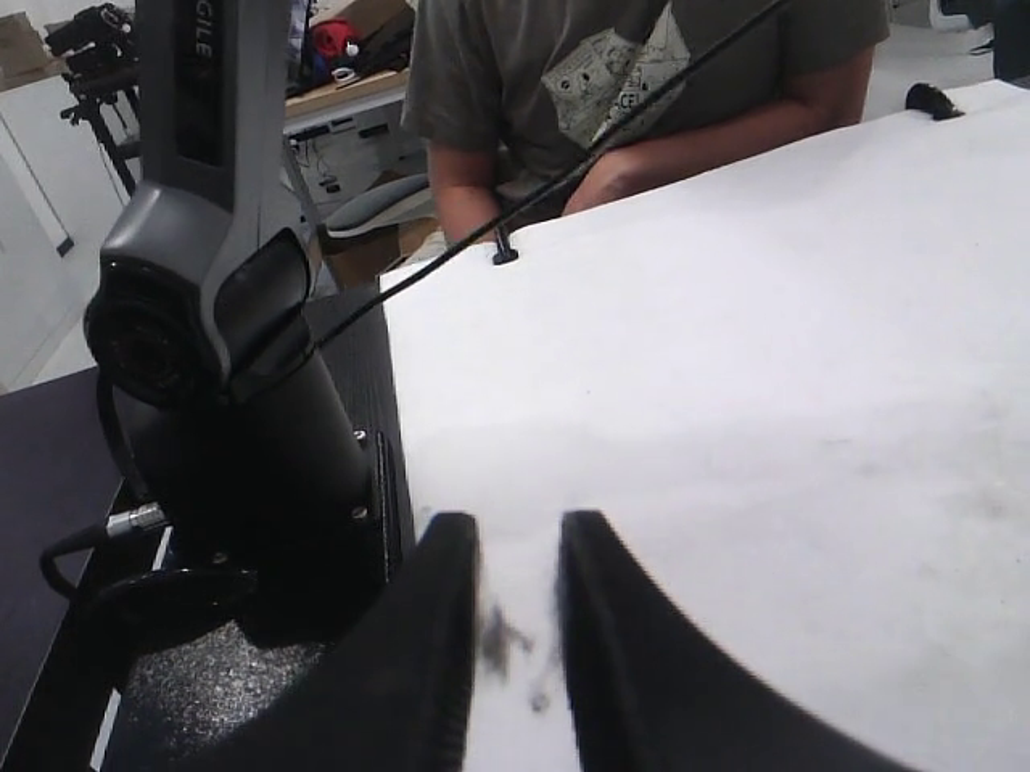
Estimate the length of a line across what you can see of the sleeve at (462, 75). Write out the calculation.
Real size ≈ 9.1 cm
Opposite edges: (411, 75), (498, 75)
Size in pixels = 498 − 411 = 87 px
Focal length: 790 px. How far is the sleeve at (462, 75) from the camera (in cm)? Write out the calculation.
Depth = focal length × real size ÷ size in pixels = 790 × 9.1 ÷ 87 = 82.6 cm
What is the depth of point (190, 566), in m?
0.391
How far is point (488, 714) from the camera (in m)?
0.301
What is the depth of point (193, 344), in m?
0.319
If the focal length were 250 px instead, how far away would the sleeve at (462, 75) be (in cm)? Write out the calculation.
Depth = focal length × real size ÷ size in pixels = 250 × 9.1 ÷ 87 = 26.1 cm
